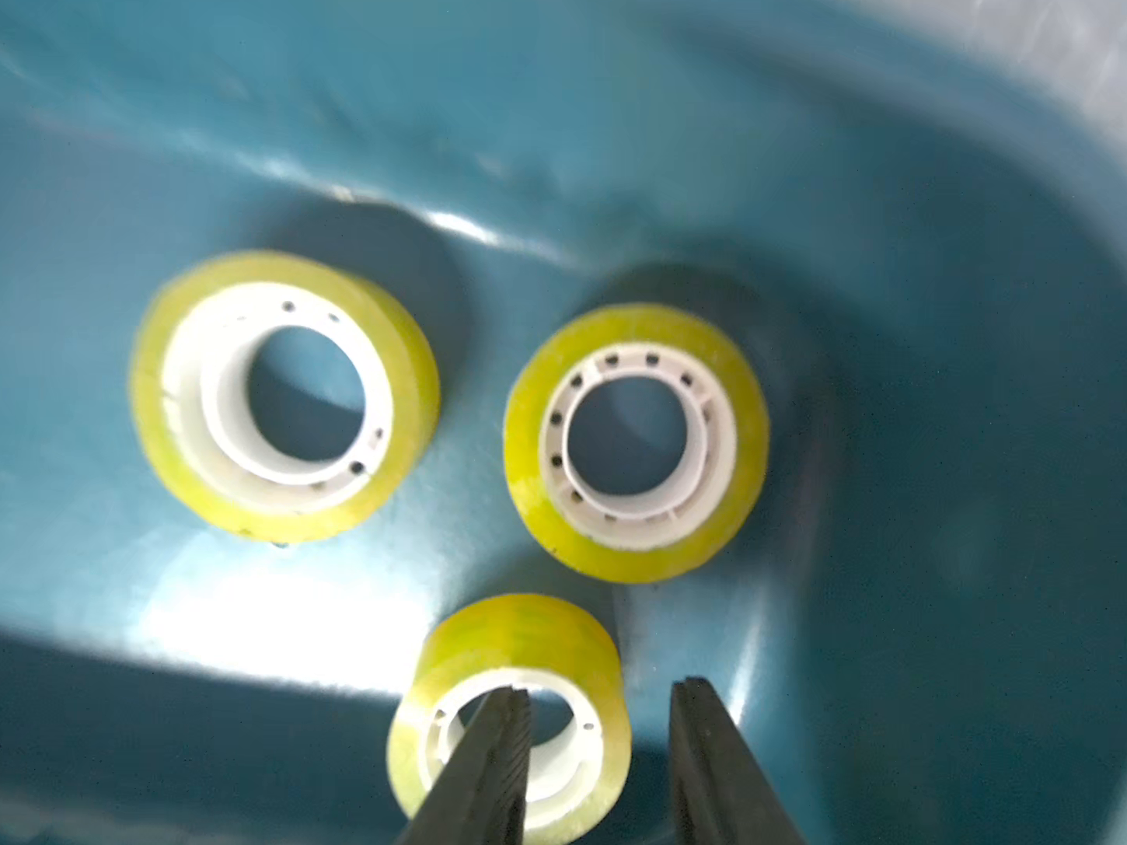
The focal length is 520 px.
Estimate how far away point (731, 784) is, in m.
0.069
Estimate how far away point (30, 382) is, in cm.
9.9
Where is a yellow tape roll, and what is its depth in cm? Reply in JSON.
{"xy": [262, 494], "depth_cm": 9.2}
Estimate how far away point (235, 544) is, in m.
0.108
